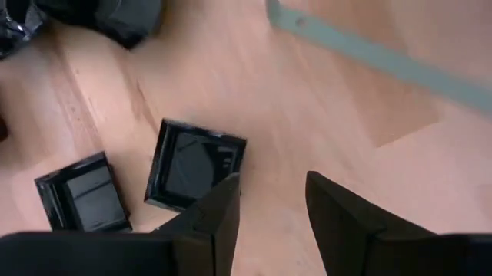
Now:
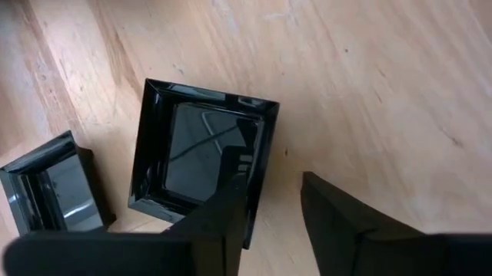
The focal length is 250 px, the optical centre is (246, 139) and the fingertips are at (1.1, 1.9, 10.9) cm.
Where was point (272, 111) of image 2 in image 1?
[246, 144]
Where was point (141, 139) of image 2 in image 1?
[155, 159]
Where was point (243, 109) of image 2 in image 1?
[224, 140]
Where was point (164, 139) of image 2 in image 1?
[168, 157]
